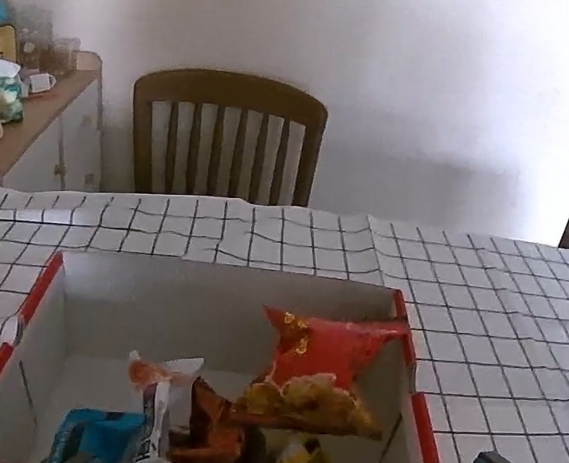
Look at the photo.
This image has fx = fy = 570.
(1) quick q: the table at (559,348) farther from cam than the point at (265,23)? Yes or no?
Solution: no
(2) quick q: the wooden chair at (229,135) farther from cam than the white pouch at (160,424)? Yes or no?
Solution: yes
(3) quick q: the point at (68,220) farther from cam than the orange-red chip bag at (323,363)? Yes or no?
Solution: yes
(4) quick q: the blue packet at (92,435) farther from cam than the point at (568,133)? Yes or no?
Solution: no
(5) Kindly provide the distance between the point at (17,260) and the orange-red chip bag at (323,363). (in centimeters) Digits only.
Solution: 40.7
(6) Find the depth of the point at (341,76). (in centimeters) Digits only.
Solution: 130.5
